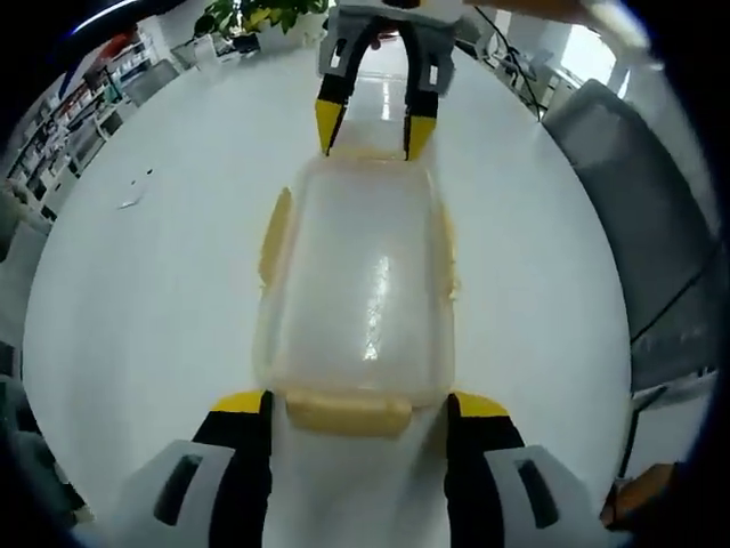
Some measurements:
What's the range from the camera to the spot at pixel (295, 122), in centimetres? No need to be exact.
22 cm
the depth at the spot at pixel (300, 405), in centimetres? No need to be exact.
11 cm
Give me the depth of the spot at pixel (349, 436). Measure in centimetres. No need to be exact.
11 cm
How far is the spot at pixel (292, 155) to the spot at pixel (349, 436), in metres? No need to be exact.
0.23 m
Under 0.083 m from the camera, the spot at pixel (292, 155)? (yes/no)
no
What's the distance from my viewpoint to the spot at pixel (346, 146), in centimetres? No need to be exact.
20 cm
